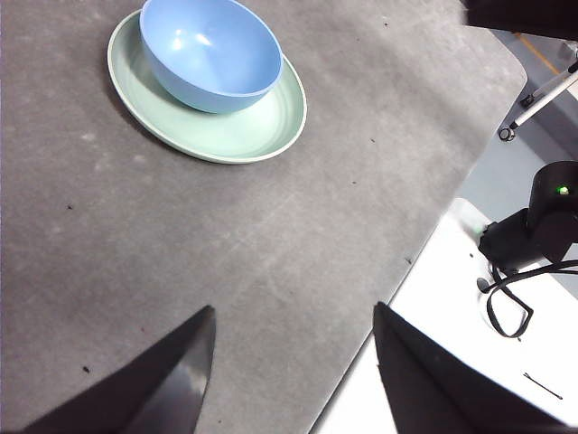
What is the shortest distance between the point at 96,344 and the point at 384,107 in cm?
44.4

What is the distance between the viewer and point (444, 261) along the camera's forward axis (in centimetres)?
47.1

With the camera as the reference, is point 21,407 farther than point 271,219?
No

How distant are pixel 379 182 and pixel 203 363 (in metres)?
0.41

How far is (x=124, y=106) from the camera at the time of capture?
1.248ft

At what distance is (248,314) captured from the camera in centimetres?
34.2

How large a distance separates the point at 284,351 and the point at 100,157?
223 millimetres

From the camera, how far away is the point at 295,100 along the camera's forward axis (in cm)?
46.0

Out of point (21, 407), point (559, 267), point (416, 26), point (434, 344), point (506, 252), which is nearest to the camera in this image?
point (434, 344)

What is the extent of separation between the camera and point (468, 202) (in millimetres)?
542

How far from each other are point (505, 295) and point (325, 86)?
335mm

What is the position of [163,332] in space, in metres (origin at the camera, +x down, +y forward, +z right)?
(0.085, 0.306, -0.099)

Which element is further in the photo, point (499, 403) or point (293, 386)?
point (293, 386)

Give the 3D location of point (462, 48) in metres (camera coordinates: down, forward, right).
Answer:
(-0.304, 0.741, 0.300)

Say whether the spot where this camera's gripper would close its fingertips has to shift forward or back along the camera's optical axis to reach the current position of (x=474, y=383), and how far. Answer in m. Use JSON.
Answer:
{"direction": "back", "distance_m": 0.045}

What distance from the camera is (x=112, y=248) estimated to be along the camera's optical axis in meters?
0.32

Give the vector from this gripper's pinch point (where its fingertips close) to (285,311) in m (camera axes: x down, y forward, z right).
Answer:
(0.052, 0.235, -0.010)

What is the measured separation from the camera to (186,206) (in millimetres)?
361

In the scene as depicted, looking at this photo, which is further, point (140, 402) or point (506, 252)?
point (506, 252)

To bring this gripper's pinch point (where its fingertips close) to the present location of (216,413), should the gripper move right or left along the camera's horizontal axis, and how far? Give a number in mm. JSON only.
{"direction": "left", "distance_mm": 58}

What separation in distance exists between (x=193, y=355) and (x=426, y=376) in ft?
0.18

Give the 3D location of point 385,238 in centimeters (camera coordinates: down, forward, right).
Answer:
(2.3, 44.9, 9.8)

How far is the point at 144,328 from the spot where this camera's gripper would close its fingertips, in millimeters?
217

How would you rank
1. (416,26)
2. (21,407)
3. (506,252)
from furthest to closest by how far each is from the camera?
(416,26)
(506,252)
(21,407)

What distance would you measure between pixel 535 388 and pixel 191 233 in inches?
15.69

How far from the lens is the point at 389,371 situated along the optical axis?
0.10 m

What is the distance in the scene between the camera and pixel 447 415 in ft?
0.24
